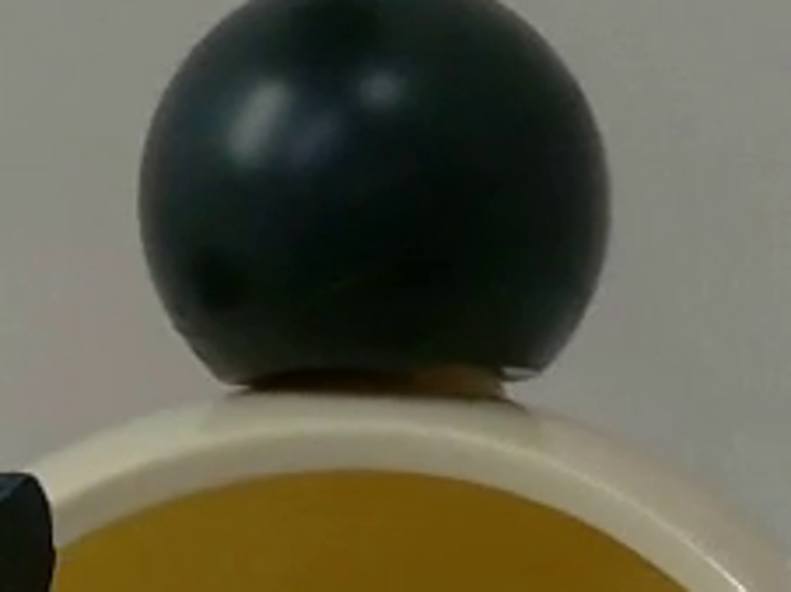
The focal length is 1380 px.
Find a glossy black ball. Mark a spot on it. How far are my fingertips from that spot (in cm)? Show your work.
Where the fingertips would meet: pixel (416, 528), depth ≈ 14.9 cm
Glossy black ball: pixel (372, 180), depth ≈ 18.7 cm
Ahead = object depth − fingertip depth = 18.7 − 14.9 = 3.8 cm
Right of the fingertips ≈ -0.7 cm
Down from the fingertips ≈ -4.3 cm
Distance = √(ahead² + right² + down²) = √(3.8² + (-0.7)² + (-4.3)²) = 5.8 cm
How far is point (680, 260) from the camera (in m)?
0.57
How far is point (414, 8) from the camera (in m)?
0.20
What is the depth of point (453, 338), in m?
0.20
